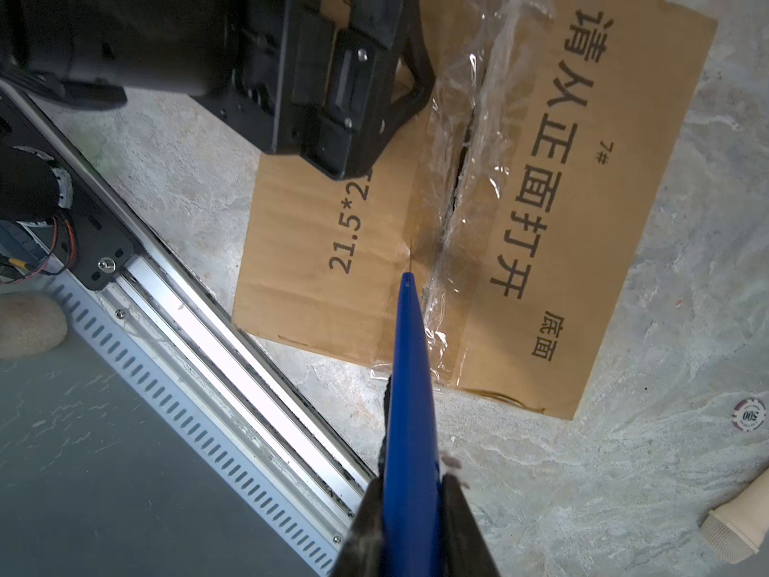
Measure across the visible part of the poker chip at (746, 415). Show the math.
Physical span ≈ 4.2 cm
Edge pixels: (732, 420), (766, 409)
Apparent span = √((766 − 732)² + (420 − 409)²) = 36 px
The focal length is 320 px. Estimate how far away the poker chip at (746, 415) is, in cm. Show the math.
Distance from the camera = focal length × physical span / apparent span = 320 × 4.2 / 36 = 37.3 cm
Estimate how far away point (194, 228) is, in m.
0.344
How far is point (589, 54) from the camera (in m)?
0.165
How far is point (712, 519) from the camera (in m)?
0.410
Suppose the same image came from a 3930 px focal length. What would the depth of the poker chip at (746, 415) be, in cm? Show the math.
Distance from the camera = focal length × physical span / apparent span = 3930 × 4.2 / 36 = 458.5 cm
